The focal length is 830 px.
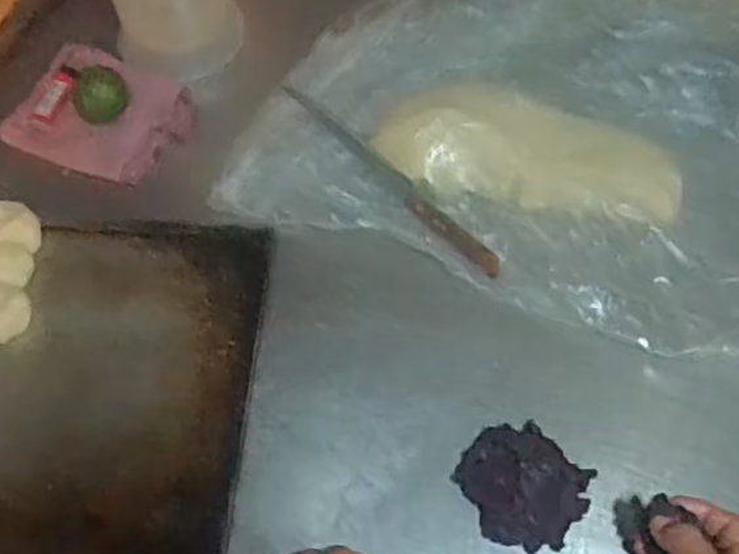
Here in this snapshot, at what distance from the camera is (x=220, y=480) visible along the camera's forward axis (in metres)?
0.655

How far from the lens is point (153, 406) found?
0.691 metres

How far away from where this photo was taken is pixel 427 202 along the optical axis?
76.0 centimetres

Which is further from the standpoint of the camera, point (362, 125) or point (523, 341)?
point (362, 125)

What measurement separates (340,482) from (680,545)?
255 mm

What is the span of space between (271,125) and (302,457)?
1.065ft

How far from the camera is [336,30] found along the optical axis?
33.71 inches

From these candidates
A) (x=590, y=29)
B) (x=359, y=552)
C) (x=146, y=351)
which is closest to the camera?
(x=359, y=552)

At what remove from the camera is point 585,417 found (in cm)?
71.6

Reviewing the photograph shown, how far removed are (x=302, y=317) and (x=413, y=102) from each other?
245 millimetres

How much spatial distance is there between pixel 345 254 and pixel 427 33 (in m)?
0.254

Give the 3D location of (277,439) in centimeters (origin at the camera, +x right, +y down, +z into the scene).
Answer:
(-7.6, 13.3, 67.0)

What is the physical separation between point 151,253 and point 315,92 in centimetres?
22.7

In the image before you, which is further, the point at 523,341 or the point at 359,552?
the point at 523,341

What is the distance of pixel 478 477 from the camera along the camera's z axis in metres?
0.654

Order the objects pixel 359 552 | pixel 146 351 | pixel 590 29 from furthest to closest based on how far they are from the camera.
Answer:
pixel 590 29
pixel 146 351
pixel 359 552

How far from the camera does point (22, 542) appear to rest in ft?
2.076

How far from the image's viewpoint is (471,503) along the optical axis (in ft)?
2.130

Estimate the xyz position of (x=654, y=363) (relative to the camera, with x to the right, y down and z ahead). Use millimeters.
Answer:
(239, 73, 701)

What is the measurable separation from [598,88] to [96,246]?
496mm

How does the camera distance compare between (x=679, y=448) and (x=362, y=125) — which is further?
(x=362, y=125)

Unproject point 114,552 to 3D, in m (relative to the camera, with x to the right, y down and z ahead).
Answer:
(-0.200, 0.216, 0.632)

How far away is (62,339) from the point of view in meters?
0.717
